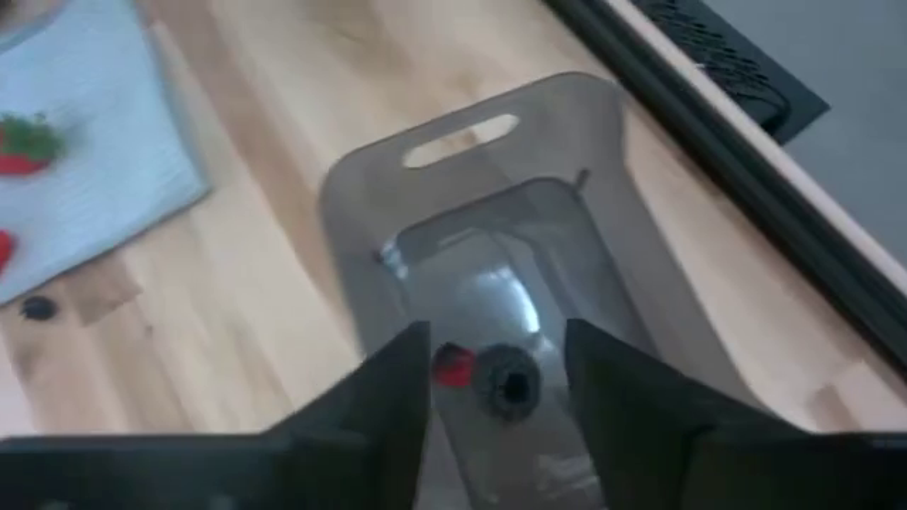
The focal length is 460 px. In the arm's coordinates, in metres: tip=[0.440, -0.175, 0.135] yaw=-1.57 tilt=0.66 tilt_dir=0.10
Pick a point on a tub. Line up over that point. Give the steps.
Tub: at (482, 255)
Going straight down, the gripper lands at: (495, 370)
Offset right in the picture ≈ -0.006 m
Offset up in the picture ≈ 0.065 m
Picture right, in the arm's axes = (cos(yaw), sin(yaw)) = (cos(-1.57), sin(-1.57)) = (0.001, -1.000)
Picture up, in the arm's axes = (-sin(yaw), cos(yaw)) = (1.000, 0.001)
Move = offset right × picture right + offset up × picture up = -0.006 × (0.001, -1.000) + 0.065 × (1.000, 0.001) = (0.065, 0.006) m
Target = tip + move = (0.440, -0.175) + (0.065, 0.006) = (0.505, -0.169) m
Distance to move = √(0.065² + 0.006²) = 0.065 m
Lined up already (within 0.02 m)? 0.065 ≥ 0.02, so no
